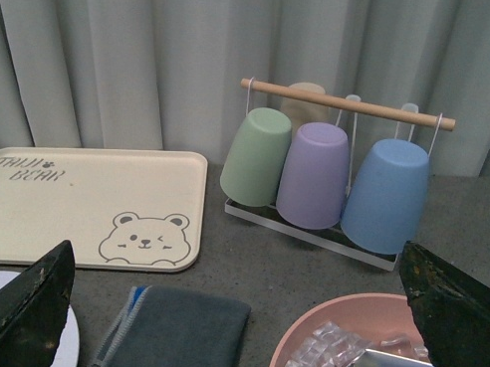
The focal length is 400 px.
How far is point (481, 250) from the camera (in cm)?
50.2
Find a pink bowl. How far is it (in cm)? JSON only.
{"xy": [373, 315], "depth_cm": 31.7}
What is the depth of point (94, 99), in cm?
66.0
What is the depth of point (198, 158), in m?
0.685
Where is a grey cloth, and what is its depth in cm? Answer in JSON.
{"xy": [172, 341], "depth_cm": 36.8}
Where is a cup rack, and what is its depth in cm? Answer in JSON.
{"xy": [330, 239], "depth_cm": 49.1}
